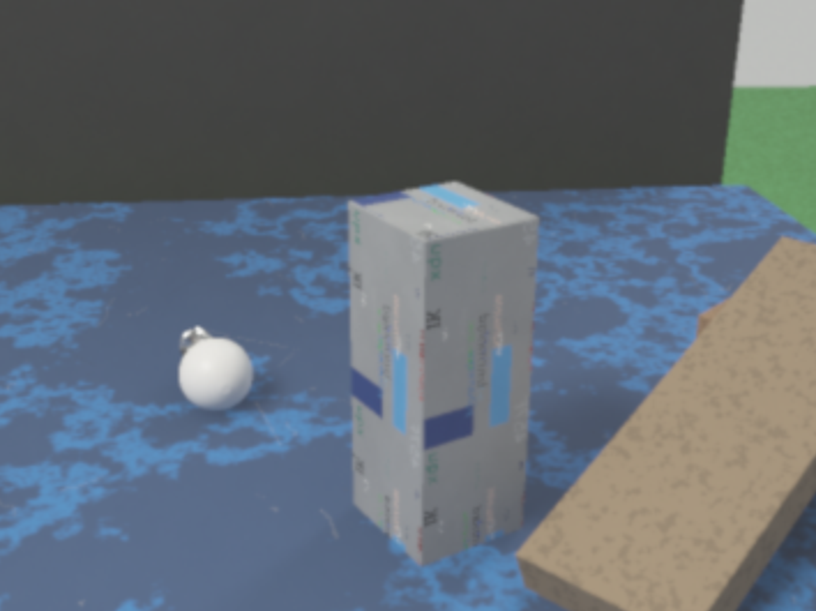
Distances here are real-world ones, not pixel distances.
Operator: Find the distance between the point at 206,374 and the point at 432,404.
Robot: about 154 millimetres
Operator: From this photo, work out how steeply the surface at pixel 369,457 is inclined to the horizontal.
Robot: about 90°
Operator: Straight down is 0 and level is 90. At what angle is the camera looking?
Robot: about 67°
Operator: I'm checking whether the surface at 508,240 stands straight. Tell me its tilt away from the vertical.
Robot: about 0°
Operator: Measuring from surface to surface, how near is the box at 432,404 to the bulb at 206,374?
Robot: about 92 millimetres
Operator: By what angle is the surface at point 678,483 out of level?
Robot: about 21°
